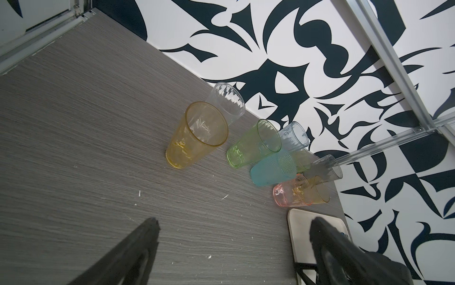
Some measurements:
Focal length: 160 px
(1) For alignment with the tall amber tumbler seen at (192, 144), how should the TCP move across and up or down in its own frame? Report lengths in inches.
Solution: Move the gripper 2.5 in to the left and 1.5 in down.
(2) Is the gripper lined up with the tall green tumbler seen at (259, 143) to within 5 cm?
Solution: No.
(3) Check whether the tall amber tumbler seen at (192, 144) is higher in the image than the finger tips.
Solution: Yes.
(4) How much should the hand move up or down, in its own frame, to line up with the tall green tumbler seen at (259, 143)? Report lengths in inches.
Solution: For the arm to point straight at the tall green tumbler seen at (259, 143), its up/down shift in gripper coordinates is 3.1 in down.
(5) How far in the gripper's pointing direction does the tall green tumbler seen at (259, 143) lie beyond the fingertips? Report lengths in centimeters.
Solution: Around 24.2 cm forward.
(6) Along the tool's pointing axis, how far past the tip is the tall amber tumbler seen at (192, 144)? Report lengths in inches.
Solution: That'd be 6.5 in.
